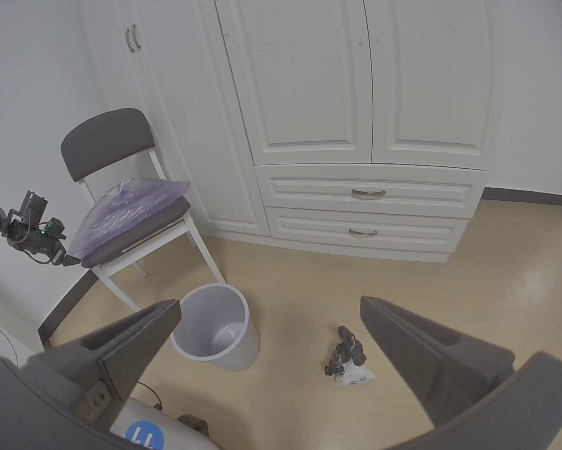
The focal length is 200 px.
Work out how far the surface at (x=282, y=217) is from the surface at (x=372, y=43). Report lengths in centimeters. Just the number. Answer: 66.8
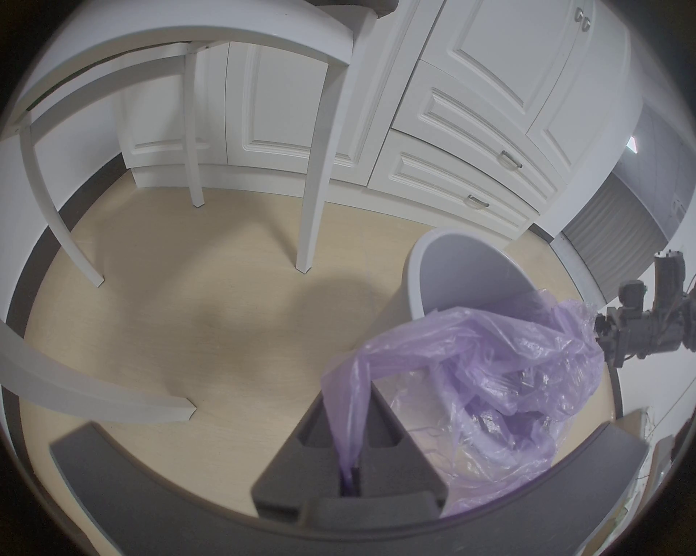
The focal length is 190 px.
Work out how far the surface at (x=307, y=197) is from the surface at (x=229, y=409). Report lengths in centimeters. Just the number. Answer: 33.2
